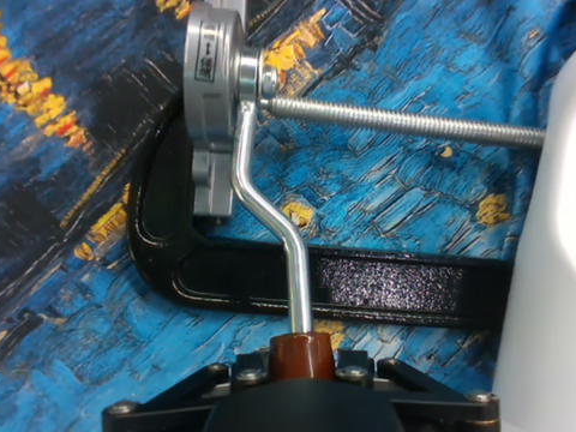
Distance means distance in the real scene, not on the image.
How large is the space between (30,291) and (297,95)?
206 millimetres

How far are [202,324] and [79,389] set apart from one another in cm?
8.0

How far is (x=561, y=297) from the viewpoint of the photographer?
0.26 meters

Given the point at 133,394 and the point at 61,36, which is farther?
the point at 61,36

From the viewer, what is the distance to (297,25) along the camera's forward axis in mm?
365

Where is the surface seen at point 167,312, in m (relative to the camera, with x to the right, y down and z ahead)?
(-0.074, 0.059, 0.339)

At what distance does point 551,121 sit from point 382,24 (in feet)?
0.44

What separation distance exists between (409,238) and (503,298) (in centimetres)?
6.7

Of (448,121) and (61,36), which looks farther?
(61,36)

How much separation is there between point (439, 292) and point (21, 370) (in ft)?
0.84

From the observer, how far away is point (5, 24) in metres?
0.36

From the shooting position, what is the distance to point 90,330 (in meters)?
0.34

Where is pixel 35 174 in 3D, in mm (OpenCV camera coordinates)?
(-158, -26, 348)

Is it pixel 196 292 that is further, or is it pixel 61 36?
pixel 61 36

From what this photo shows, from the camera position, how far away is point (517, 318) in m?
0.28

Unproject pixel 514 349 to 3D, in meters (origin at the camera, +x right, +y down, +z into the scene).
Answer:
(0.117, 0.069, 0.278)

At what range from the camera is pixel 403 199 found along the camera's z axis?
350 millimetres

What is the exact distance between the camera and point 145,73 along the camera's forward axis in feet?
1.18

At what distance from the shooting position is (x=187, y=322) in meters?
0.34

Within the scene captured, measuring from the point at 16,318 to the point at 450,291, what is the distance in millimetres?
264

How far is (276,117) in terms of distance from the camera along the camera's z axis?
32.6 cm
